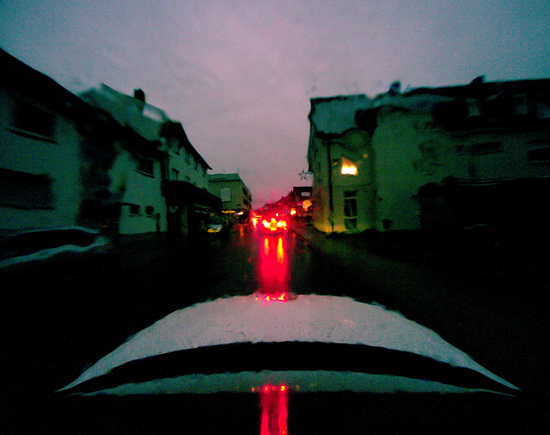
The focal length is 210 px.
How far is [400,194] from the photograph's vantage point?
515 inches

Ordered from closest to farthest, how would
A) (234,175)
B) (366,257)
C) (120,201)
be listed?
(366,257) → (120,201) → (234,175)

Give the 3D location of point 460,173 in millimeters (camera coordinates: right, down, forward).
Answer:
(11714, -2746, 13257)

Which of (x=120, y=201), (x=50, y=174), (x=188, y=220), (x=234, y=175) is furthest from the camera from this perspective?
(x=234, y=175)

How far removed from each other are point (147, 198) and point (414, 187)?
1860 cm

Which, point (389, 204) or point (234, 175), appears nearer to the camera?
point (389, 204)

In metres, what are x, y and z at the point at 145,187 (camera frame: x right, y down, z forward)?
(-9.78, -2.05, 15.08)

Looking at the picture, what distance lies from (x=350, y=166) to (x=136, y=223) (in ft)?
49.6

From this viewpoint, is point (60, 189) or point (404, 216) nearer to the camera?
point (60, 189)

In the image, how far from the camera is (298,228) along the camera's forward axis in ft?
79.5

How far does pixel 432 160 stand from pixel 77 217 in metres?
20.6

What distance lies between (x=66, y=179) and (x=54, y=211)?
1.57m

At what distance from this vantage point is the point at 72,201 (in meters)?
9.74

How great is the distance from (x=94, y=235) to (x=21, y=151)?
6022 mm

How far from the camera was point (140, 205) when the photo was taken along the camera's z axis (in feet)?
47.7

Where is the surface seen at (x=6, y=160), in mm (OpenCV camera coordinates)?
(-9809, -1989, 7420)

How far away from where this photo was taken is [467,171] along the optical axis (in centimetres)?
1322

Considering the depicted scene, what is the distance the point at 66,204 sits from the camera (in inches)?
372

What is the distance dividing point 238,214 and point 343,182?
43555 millimetres

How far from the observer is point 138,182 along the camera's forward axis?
47.5 ft

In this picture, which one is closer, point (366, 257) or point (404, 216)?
point (366, 257)

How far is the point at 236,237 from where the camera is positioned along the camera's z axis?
54510mm

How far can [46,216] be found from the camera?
8.61 metres
